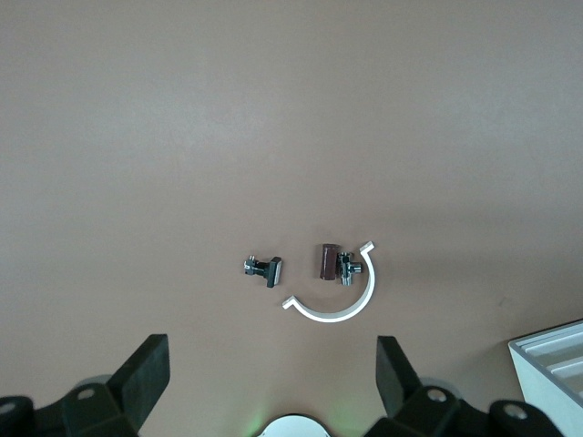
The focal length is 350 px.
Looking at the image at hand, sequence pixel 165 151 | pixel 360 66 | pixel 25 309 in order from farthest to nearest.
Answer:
1. pixel 25 309
2. pixel 165 151
3. pixel 360 66

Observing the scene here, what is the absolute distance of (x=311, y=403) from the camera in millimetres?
700

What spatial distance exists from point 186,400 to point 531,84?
862 millimetres

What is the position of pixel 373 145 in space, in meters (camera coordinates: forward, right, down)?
(0.611, 0.138, -0.134)

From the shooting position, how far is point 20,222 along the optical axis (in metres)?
0.66

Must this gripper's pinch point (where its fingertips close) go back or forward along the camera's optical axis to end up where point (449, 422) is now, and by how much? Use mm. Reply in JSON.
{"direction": "back", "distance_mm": 69}

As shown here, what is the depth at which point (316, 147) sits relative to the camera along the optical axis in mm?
616

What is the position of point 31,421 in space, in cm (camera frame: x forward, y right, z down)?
(10.2, -7.6, 5.8)

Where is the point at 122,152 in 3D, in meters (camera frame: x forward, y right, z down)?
(0.632, -0.309, -0.126)

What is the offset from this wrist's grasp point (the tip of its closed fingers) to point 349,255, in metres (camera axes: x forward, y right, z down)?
(0.469, 0.109, -0.003)

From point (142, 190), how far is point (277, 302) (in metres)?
0.32

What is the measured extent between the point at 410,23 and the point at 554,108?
0.925ft

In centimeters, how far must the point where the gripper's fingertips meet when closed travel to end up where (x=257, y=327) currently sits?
53.5

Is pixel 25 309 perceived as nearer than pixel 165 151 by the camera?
No

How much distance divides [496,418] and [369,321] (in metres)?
0.59

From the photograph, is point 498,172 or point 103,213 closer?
point 498,172

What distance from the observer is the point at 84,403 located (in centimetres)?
10.4

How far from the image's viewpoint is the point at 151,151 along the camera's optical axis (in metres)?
0.63

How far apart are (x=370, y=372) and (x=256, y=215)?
0.38 metres

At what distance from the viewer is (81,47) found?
60.4 cm

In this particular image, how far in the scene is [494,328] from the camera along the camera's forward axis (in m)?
0.66

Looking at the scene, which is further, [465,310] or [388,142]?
[465,310]

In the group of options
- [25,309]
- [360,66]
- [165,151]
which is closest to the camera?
[360,66]

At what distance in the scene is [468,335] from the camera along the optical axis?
2.172 ft

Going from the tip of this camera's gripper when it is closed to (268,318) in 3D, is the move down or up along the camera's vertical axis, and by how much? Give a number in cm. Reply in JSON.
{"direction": "down", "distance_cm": 12.0}

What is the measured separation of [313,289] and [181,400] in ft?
1.18

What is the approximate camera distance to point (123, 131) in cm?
62.5
